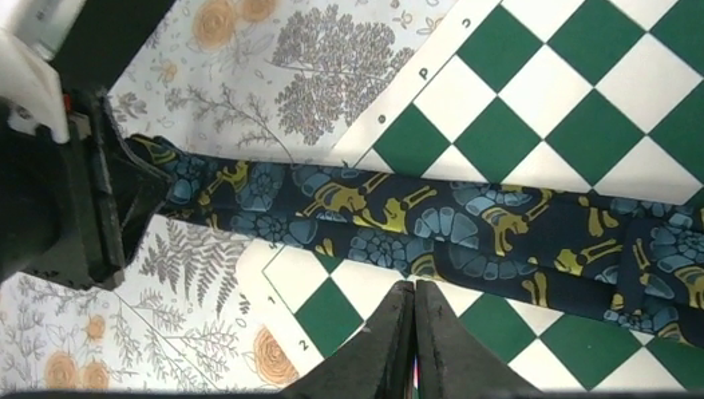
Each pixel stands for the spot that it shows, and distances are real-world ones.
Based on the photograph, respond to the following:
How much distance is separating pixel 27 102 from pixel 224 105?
19.2cm

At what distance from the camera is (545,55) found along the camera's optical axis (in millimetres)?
307

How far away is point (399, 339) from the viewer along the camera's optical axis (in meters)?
0.102

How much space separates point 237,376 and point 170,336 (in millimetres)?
66

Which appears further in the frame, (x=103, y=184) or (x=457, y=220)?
(x=457, y=220)

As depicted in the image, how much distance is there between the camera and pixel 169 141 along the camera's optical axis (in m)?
0.429

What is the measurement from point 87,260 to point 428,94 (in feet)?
0.650

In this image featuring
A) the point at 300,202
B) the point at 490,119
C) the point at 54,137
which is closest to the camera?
the point at 54,137

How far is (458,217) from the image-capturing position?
311 millimetres

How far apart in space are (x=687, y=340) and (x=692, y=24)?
0.154 meters

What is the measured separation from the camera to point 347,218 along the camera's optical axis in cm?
34.6

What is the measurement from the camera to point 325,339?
360 mm

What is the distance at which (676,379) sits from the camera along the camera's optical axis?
0.847 ft

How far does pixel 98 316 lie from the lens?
46.7 cm

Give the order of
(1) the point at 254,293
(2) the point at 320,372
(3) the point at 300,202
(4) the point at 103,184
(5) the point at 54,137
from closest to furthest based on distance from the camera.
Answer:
(2) the point at 320,372 < (5) the point at 54,137 < (4) the point at 103,184 < (3) the point at 300,202 < (1) the point at 254,293

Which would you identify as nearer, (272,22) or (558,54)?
(558,54)

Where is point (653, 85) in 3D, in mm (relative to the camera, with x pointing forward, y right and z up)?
(277, 151, 58)

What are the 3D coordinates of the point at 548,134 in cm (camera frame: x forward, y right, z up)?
(30.1, 10.5, 3.5)

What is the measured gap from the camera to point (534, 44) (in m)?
0.310

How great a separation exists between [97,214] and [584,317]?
23.6cm

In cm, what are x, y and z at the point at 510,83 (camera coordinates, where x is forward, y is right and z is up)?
(31.5, 8.8, 6.4)

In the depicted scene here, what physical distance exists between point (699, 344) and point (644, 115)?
0.374 ft

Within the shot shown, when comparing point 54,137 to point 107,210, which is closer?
point 54,137
